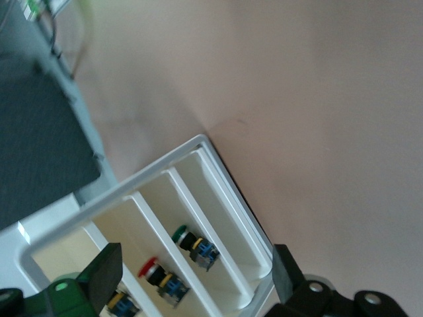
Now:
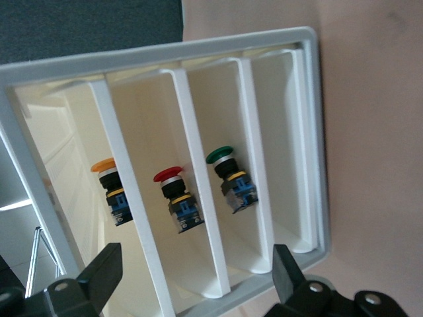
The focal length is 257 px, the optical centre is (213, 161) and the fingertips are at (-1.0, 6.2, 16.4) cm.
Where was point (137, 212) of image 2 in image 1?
[144, 301]
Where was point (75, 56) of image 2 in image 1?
[71, 216]
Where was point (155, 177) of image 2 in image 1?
[138, 274]
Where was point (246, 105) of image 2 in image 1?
[183, 194]
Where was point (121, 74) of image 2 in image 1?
[99, 212]
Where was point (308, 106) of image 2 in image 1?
[221, 177]
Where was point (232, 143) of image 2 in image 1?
[184, 222]
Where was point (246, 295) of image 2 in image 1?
out of view
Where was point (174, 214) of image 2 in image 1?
[165, 294]
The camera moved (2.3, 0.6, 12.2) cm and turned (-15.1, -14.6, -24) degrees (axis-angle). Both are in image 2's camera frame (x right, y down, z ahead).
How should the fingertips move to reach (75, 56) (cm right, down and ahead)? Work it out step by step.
In image 1: (71, 216)
Lens distortion: small
Corrected for the turn = (71, 216) rotated by (15.1, 14.6, 24) degrees = (150, 103)
Disparity in x = 150 - 75 = 75 px
Pixels from centre = 150 - 213 = -63 px
Depth = (focal length · move right - pixels from centre · move ahead) / disparity = (257 · 2.3 - (-63) · 12.2) / 75 = (591.1 - (-768.6)) / 75 = 1359.7 / 75 = 18.1 cm
Right of the camera = (x - centre x) · depth / focal length = (75 - 213) · 18.1 / 257 = -9.7 cm
Down from the camera = (y - centre y) · depth / focal length = (56 - 161) · 18.1 / 257 = -7.4 cm
Offset = (right, down, depth) - fingertips = (-9.7, -7.4, 18.1) - (-1.0, 6.2, 16.4) = (-8.7, -13.6, 1.7) cm
Is that point where the fingertips would close? no
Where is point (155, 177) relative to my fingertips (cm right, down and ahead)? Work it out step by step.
In image 1: (138, 274)
Lens distortion: small
Corrected for the turn = (138, 274) rotated by (15.1, 14.6, 24) degrees = (185, 176)
Disparity in x = 185 - 155 = 30 px
Pixels from centre = 185 - 213 = -28 px
Depth = (focal length · move right - pixels from centre · move ahead) / disparity = (257 · 2.3 - (-28) · 12.2) / 30 = (591.1 - (-341.6)) / 30 = 932.7 / 30 = 31.1 cm
Right of the camera = (x - centre x) · depth / focal length = (155 - 213) · 31.1 / 257 = -7.0 cm
Down from the camera = (y - centre y) · depth / focal length = (177 - 161) · 31.1 / 257 = 1.9 cm
Offset = (right, down, depth) - fingertips = (-7.0, 1.9, 31.1) - (-1.0, 6.2, 16.4) = (-6.0, -4.3, 14.7) cm
Is that point where the fingertips would close? no
